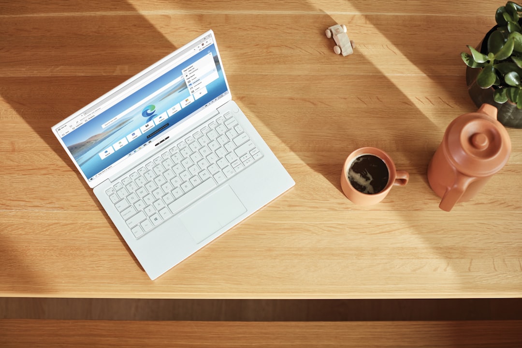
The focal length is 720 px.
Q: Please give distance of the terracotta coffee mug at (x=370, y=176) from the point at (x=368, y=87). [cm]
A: about 19.7 centimeters
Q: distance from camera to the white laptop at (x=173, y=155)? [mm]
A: about 1257 millimeters
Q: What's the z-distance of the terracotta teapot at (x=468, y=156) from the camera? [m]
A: about 1.116 meters
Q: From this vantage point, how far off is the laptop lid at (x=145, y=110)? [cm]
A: about 118.2 centimeters
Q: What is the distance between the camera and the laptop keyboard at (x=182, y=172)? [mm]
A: about 1251 millimeters
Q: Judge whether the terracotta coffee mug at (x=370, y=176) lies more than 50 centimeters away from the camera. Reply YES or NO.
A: YES
